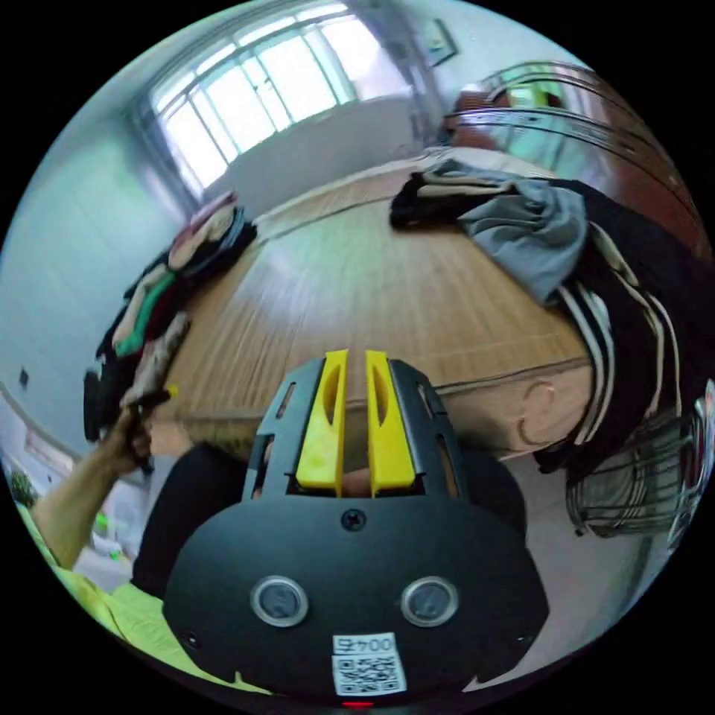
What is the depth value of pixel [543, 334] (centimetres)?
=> Depth: 22 cm.
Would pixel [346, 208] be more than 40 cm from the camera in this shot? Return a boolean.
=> true
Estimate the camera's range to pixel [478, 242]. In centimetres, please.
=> Estimated at 36 cm.
